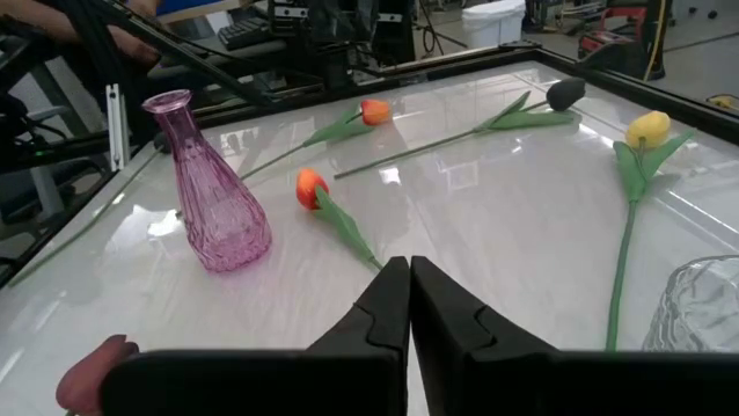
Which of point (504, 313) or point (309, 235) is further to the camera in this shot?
point (309, 235)

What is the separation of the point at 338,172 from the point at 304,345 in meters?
0.245

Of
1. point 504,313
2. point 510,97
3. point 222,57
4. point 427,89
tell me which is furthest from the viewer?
point 222,57

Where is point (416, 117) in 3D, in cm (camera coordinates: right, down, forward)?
(7.0, -13.3, 55.2)

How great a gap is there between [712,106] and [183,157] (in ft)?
1.708

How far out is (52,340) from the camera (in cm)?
29.5

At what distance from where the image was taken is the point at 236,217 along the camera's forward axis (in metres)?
0.321

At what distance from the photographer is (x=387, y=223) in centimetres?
34.5

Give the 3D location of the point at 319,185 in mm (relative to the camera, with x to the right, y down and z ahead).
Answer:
(-49, -21, 365)

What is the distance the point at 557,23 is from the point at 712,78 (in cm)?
214.9

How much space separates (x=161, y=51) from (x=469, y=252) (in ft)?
2.000

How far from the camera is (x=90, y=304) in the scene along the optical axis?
0.325 m

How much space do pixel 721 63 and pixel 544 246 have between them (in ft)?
11.831

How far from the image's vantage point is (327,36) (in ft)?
1.522

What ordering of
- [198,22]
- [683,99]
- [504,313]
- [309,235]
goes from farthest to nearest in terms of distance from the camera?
[198,22] > [683,99] > [309,235] > [504,313]

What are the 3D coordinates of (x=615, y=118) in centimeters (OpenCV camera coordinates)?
(29.1, -10.5, 43.3)

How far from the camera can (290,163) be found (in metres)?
0.496

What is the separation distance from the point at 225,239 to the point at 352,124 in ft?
0.926

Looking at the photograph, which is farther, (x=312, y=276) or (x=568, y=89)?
(x=568, y=89)

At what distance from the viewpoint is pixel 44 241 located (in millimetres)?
436

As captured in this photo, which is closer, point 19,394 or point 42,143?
point 19,394

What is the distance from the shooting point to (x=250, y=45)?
104.5cm

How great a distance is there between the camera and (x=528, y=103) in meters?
0.519
